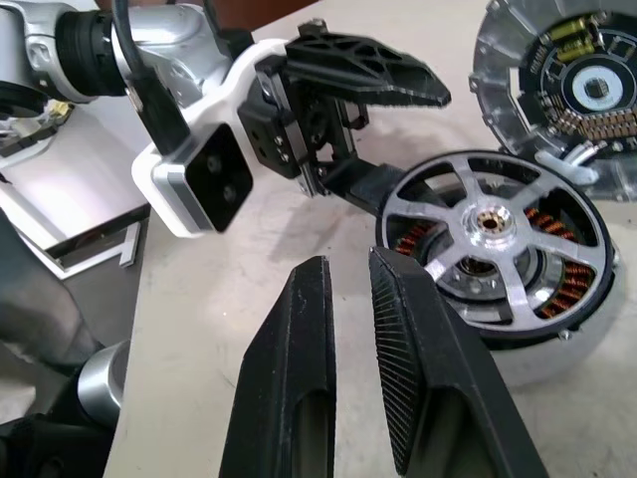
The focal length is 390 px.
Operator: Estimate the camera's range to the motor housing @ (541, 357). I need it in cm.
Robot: 15.4 cm
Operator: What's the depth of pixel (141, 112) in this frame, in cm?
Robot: 16.5 cm
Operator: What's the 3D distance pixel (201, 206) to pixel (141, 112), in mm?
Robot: 46 mm
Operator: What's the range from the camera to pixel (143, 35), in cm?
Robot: 19.9 cm
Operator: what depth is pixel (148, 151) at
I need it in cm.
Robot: 17.9 cm
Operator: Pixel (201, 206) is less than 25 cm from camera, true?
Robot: Yes
